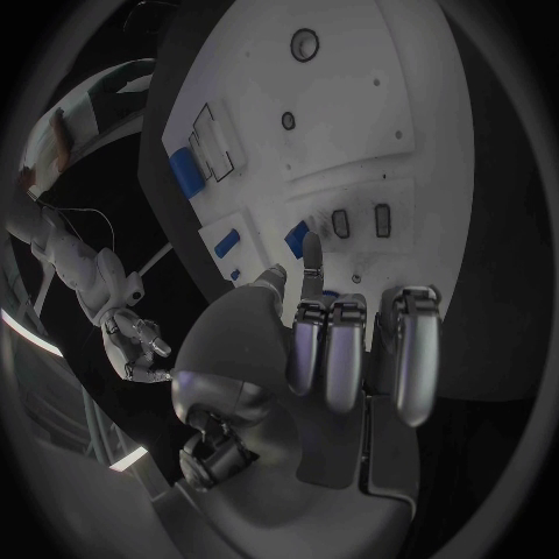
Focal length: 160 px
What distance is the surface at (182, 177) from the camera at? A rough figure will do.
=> Maybe 19 centimeters.
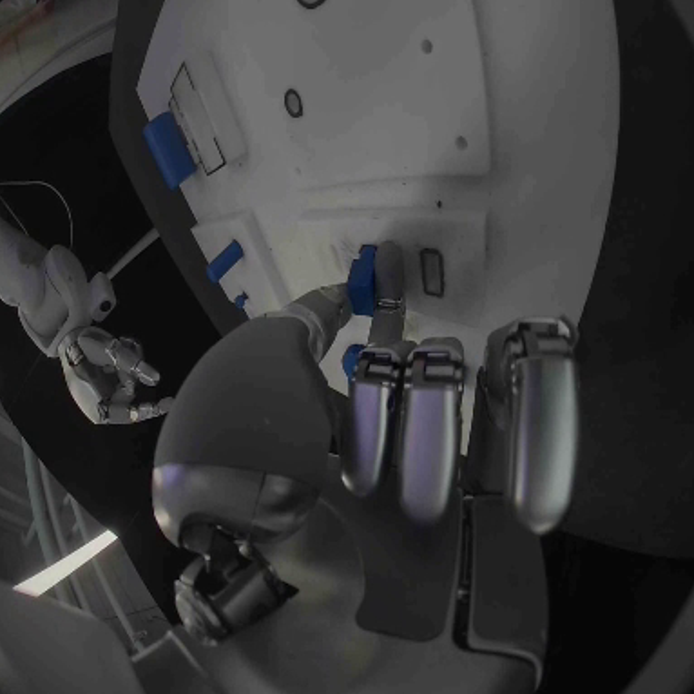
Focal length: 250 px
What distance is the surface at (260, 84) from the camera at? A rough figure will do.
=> Maybe 11 centimeters.
